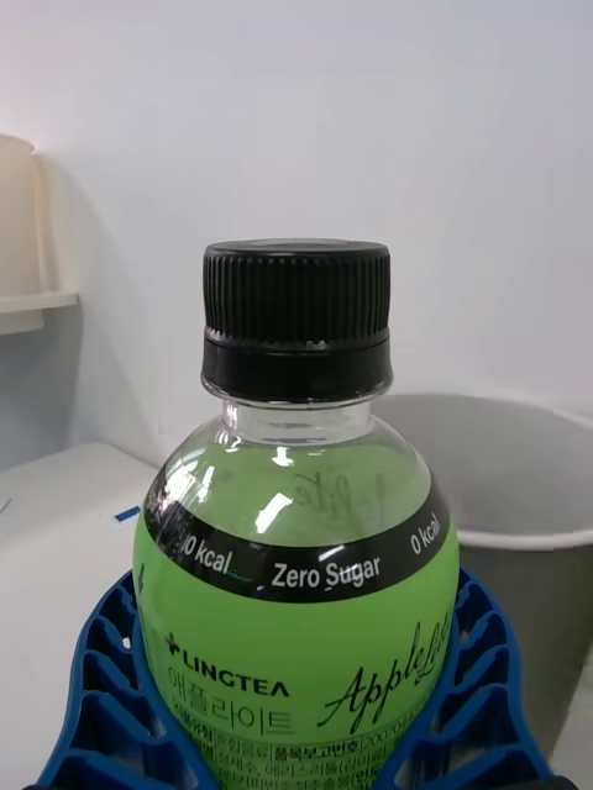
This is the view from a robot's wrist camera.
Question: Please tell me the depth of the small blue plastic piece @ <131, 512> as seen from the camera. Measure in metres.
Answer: 0.648m

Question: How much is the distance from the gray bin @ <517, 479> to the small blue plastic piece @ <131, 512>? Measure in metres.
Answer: 0.490m

